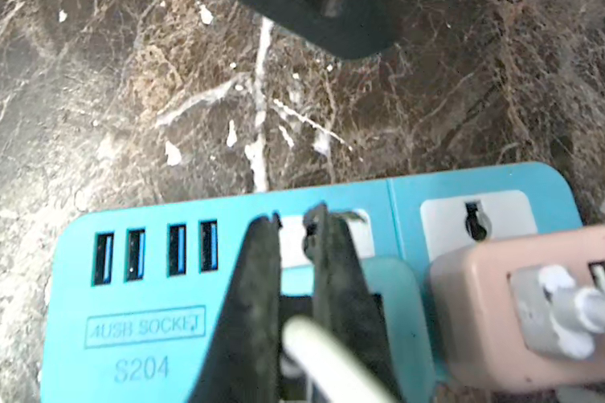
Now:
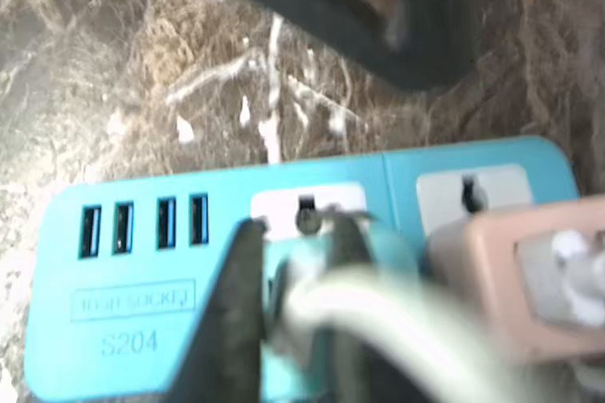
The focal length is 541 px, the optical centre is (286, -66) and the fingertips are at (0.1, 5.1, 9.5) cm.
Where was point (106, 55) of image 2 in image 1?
[97, 82]
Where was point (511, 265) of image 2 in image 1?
[504, 295]
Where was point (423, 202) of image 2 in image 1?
[428, 228]
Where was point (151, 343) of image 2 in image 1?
[163, 369]
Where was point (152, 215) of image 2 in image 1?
[163, 241]
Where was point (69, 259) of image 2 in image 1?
[83, 286]
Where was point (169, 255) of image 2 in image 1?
[181, 281]
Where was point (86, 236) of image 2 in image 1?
[99, 262]
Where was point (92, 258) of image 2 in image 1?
[105, 284]
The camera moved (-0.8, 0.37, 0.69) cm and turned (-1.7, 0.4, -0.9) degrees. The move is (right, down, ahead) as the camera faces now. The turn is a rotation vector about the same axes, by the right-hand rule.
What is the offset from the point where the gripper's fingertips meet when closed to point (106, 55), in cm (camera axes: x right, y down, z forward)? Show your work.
Same point in image 1: (97, 82)
Lens distortion: small
Corrected for the turn = (97, 82) rotated by (1.7, -0.4, 0.9) degrees = (92, 62)
Disparity in x = 92 - 106 = -14 px
Pixels from centre = 92 - 286 = -194 px
Depth = (focal length * move right - pixels from centre * move ahead) / disparity = (541 * (-0.8) - (-194) * 0.69) / (-14) = (-432.8 - (-133.86)) / (-14) = -298.94 / (-14) = 21.4 cm
Right of the camera ~ -7.1 cm
Down from the camera ~ 4.5 cm
From the fingertips = (right, down, depth) - fingertips = (-7.1, 4.5, 21.4) - (0.1, 5.1, 9.5) = (-7.2, -0.6, 11.9) cm
Would the fingertips close on that exact spot? no
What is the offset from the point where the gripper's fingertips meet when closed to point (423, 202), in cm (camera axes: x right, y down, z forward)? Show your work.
Same point in image 1: (428, 228)
Lens distortion: small
Corrected for the turn = (428, 228) rotated by (1.7, -0.4, 0.9) degrees = (417, 209)
Disparity in y = 209 - 202 = 7 px, too small to triangulate
Depth by eye ~ 15.8 cm
Right of the camera ~ 4.0 cm
Down from the camera ~ 7.3 cm
From the fingertips = (right, down, depth) - fingertips = (4.0, 7.3, 15.8) - (0.1, 5.1, 9.5) = (3.9, 2.2, 6.3) cm
Would the fingertips close on that exact spot? no
